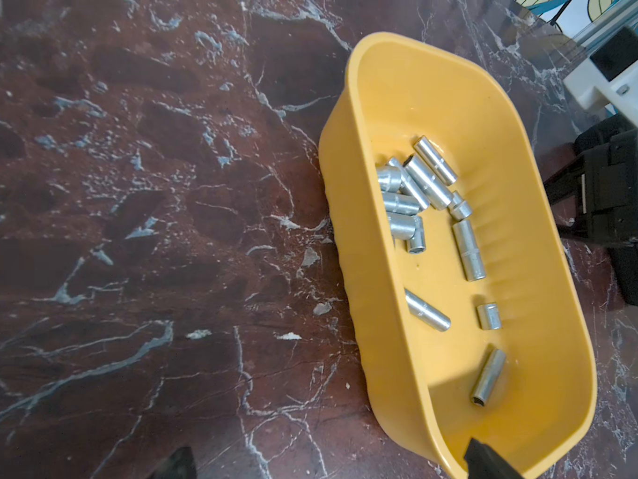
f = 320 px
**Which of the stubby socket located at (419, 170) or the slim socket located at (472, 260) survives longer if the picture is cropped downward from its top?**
the slim socket

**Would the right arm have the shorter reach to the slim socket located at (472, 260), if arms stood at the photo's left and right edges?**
yes

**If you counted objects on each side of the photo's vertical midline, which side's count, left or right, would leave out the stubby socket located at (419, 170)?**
left

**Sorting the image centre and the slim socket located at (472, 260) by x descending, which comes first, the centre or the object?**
the object

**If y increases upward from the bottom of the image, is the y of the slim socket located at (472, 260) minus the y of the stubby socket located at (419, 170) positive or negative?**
negative

